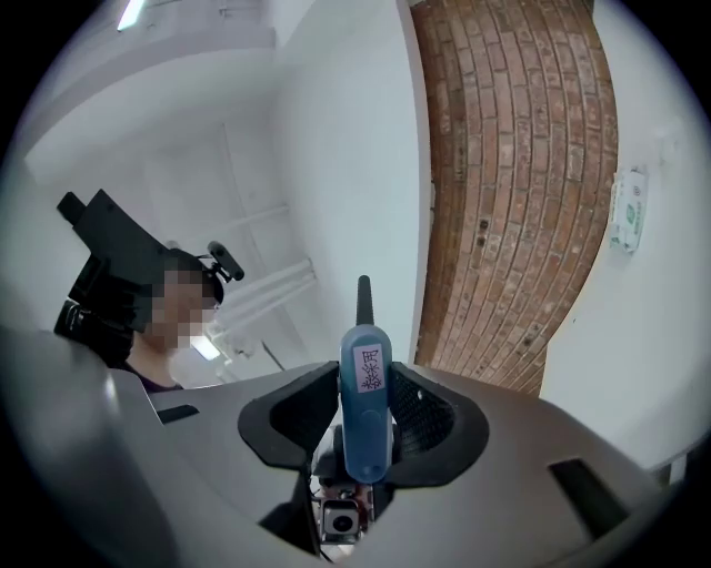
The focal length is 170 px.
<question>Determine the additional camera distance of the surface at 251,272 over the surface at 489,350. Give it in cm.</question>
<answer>Around 98 centimetres.</answer>
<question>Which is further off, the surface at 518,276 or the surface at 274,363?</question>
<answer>The surface at 274,363.</answer>
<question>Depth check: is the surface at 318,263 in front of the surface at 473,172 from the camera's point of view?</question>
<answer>No.</answer>
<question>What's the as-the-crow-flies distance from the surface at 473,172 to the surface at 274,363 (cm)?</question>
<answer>Around 260 centimetres.</answer>
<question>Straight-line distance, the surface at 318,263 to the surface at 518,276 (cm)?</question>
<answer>Around 158 centimetres.</answer>
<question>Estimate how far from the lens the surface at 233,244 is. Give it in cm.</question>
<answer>Around 149 centimetres.</answer>
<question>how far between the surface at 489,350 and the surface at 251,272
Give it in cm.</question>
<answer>Around 223 centimetres.</answer>
